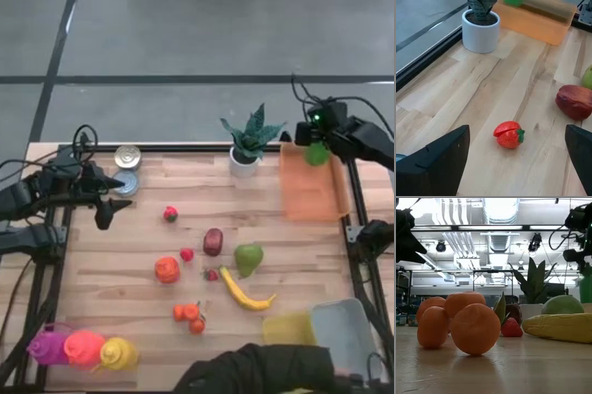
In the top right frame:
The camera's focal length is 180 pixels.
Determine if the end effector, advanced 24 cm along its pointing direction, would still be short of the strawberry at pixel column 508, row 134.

no

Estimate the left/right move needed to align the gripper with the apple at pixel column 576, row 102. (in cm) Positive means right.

12.8

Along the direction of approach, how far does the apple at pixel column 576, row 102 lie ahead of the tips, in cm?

21.6

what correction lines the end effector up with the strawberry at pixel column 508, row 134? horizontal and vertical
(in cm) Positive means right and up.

(-0.2, -9.4)

